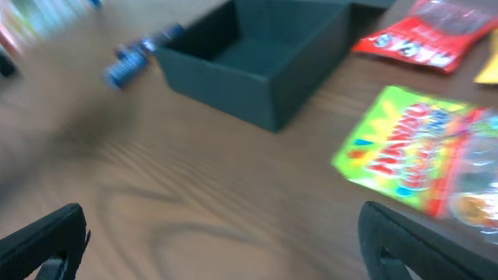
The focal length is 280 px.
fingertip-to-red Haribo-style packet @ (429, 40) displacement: Right: 260 mm, up: 20 mm and forward: 285 mm
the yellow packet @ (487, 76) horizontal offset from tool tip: Right: 281 mm
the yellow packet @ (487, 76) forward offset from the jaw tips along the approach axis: 216 mm
